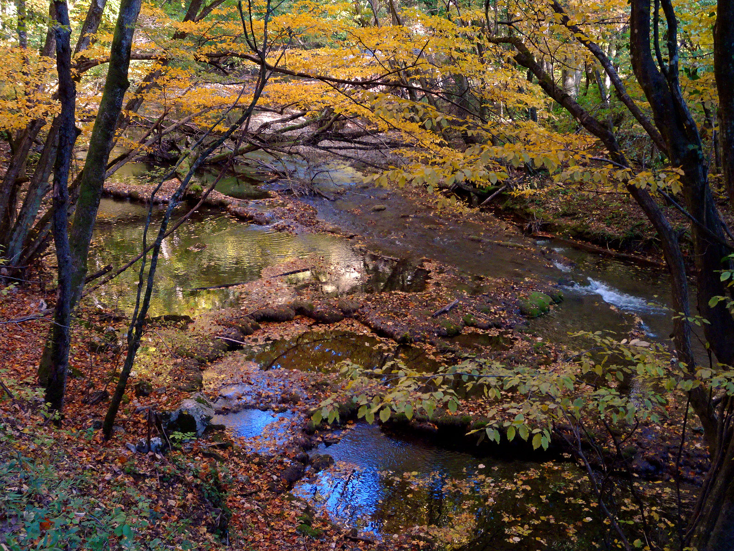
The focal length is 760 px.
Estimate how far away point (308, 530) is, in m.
8.21
